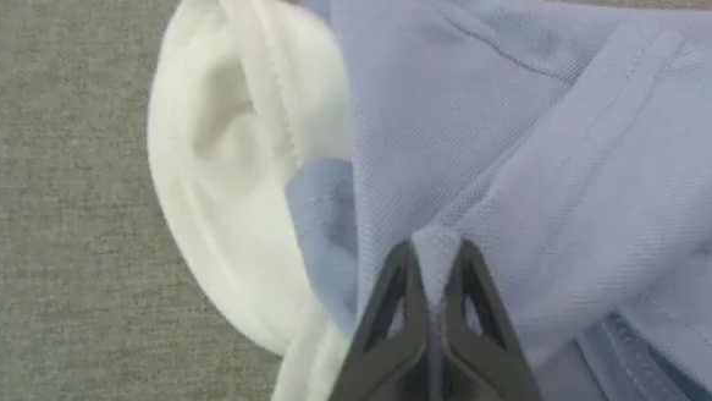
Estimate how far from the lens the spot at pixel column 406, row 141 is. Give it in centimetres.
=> Approximately 13.7 cm.
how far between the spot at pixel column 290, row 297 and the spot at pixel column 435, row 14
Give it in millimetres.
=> Approximately 85 mm.
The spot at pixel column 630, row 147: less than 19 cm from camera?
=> Yes.
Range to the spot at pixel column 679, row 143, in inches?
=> Approximately 5.4 in.
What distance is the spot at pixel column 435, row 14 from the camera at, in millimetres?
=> Approximately 165 mm.
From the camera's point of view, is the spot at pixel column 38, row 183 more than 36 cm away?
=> No.
